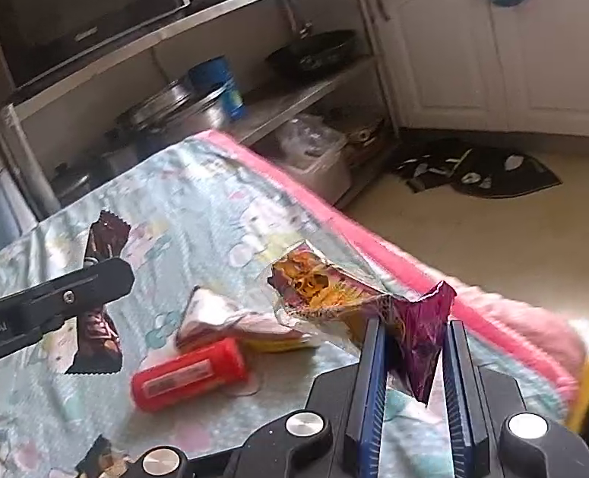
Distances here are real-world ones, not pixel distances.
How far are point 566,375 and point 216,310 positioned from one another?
0.251 meters

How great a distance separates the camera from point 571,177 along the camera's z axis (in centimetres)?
123.8

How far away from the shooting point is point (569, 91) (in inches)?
46.04

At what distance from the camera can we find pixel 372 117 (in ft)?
5.299

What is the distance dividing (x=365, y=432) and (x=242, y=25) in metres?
1.701

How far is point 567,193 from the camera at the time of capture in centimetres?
119.4

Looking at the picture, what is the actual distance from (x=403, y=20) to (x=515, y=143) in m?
0.569

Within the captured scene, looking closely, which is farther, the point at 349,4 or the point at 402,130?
the point at 402,130

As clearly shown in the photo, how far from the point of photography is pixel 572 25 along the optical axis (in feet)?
3.393

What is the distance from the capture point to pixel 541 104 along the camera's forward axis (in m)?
1.261

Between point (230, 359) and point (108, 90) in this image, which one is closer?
point (230, 359)

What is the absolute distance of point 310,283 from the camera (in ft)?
0.489

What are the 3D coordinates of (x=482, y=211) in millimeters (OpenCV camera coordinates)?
(547, -79, 1281)

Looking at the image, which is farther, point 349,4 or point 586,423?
point 349,4

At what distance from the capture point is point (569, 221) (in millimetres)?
1102

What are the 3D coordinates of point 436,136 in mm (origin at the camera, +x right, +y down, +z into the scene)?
(517, -382, 1638)

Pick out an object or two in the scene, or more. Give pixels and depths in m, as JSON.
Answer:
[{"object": "dark mat", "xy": [479, 169], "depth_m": 1.428}, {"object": "red tube", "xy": [191, 375], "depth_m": 0.315}]

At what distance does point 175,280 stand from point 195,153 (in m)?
0.350
